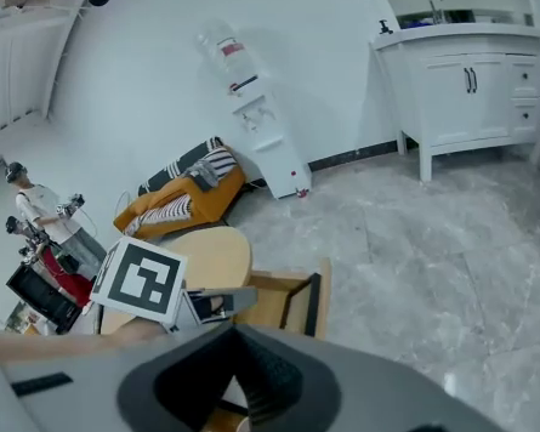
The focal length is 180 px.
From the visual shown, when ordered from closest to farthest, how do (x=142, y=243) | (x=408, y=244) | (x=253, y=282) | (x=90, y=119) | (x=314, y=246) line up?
(x=142, y=243)
(x=253, y=282)
(x=408, y=244)
(x=314, y=246)
(x=90, y=119)

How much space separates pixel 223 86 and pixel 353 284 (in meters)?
1.332

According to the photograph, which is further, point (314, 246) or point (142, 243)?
point (314, 246)

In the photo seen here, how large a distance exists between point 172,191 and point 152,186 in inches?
36.18

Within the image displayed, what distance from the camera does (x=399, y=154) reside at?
1257 mm

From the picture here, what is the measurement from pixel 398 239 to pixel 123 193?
3.200 meters

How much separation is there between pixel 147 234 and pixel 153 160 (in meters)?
0.851

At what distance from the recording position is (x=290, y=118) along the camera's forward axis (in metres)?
1.350

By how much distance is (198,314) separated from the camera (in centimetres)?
15.8

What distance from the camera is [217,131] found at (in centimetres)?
151.3

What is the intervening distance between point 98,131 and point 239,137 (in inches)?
74.76

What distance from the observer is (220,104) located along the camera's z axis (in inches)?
53.73

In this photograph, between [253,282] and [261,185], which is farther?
[261,185]

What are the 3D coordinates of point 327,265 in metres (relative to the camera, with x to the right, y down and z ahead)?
(0.116, 0.097, 0.361)

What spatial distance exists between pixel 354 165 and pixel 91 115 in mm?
2917

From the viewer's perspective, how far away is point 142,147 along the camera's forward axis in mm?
1719

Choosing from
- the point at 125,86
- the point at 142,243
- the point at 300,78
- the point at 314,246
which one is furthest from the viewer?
the point at 125,86

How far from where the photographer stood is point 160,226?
4.951ft

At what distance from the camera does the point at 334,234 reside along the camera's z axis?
3.111ft

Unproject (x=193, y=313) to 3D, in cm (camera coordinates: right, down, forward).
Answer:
(-7.1, 9.3, 15.0)

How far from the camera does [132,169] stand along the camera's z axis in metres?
1.947

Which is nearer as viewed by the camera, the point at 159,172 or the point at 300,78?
the point at 300,78

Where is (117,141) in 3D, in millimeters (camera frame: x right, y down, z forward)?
(-1782, -966, 1709)
